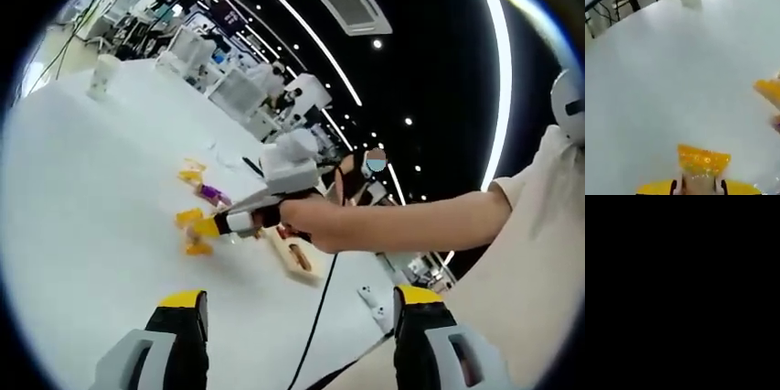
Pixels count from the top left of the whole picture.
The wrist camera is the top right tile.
### In terms of depth, which comes first from the camera: the orange snack packet at (698, 172) or the white table at (645, 88)? Answer in a sentence.
Of the orange snack packet at (698, 172) and the white table at (645, 88), the shallower in depth is the orange snack packet.

### Depth difference? the spot at pixel (712, 65) vs. the spot at pixel (649, 180). (in cm) Answer in a sentence.
Relative to the camera, the spot at pixel (712, 65) is deeper than the spot at pixel (649, 180) by 6.6 cm.

### What is the distance between the white table at (645, 88) and the spot at pixel (712, 65), measured point to point? (in cm) Answer in a sentence.
As the crow flies, the white table at (645, 88) to the spot at pixel (712, 65) is 9.9 cm.

### Taking depth into account, what's the distance between the spot at pixel (745, 164) and the orange snack packet at (698, 172)? (in cm) Answer in a sentence.
distance from the spot at pixel (745, 164) to the orange snack packet at (698, 172) is roughly 5.1 cm

### What's the straight distance from the spot at pixel (667, 57) over to the spot at pixel (769, 136)? (in cm) Answer in a sentence.
The distance separating the spot at pixel (667, 57) and the spot at pixel (769, 136) is roughly 18.7 cm.

### For this image, determine the depth of the spot at pixel (721, 162). (in cm) Answer in a sentence.
Measured from the camera, the spot at pixel (721, 162) is 11.6 cm away.

